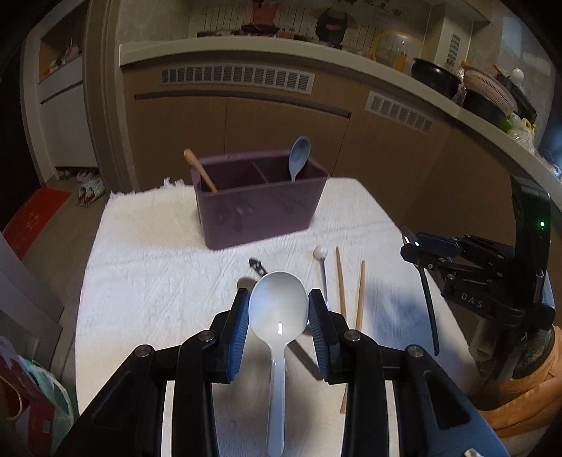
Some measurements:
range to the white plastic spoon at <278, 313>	12.3 cm.
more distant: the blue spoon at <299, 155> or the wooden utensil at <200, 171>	The blue spoon.
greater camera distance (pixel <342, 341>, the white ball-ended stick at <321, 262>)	The white ball-ended stick at <321, 262>.
